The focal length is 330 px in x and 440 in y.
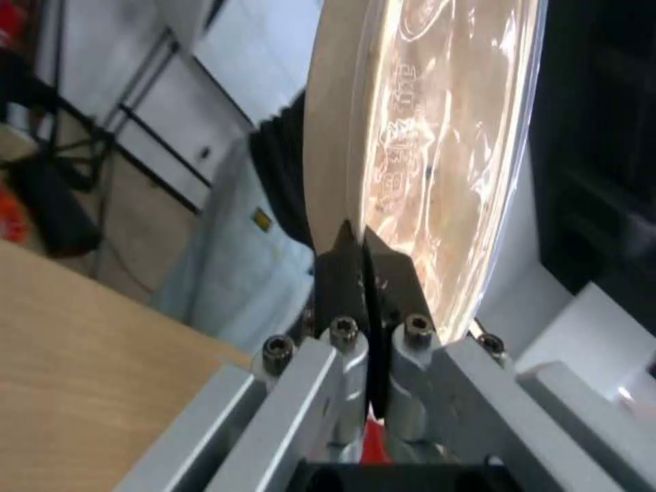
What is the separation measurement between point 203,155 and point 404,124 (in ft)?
8.70

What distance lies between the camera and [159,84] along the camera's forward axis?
7.417ft

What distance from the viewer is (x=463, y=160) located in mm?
207

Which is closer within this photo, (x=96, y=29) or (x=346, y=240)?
(x=346, y=240)

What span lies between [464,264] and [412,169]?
5.4cm

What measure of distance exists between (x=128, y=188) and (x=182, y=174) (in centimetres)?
43.4

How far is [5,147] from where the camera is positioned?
4.478ft

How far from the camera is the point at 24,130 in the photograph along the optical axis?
150.6 cm

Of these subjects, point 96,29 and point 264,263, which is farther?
point 96,29

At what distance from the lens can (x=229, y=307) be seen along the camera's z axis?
2.866 feet

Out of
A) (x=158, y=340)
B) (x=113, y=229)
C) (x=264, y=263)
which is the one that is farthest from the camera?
(x=113, y=229)

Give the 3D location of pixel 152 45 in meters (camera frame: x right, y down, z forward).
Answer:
(-1.149, -1.001, 2.155)

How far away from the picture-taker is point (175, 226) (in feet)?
8.09

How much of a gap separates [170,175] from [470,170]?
2676mm

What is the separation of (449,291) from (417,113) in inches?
3.24

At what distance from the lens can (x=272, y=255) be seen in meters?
0.87

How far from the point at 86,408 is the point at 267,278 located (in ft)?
1.77

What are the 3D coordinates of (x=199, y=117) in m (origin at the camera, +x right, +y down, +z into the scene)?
(-0.955, -0.729, 2.452)

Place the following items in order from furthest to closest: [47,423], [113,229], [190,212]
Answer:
[190,212]
[113,229]
[47,423]

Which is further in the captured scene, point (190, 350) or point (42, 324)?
point (190, 350)

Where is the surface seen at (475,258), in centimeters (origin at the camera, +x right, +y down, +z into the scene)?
(9.0, 0.4, 20.3)

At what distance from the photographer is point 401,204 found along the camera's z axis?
0.20 meters

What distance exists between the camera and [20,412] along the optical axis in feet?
1.00
